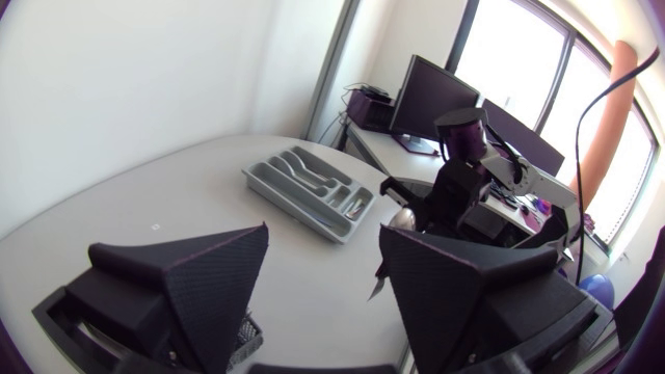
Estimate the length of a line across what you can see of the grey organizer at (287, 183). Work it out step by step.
Physical span: about 35.2 cm
Edges: (263, 160), (360, 221)
Apparent span = sqrt((360 - 263)^2 + (221 - 160)^2) = 115 px
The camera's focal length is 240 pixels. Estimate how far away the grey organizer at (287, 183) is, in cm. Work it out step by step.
Distance from the camera = focal length * physical span / apparent span = 240 * 35.2 / 115 = 73.5 cm
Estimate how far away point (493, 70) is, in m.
1.613
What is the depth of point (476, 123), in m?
0.231
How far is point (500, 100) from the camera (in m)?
1.671
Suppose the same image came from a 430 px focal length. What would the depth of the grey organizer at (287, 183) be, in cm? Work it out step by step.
Distance from the camera = focal length * physical span / apparent span = 430 * 35.2 / 115 = 131.6 cm
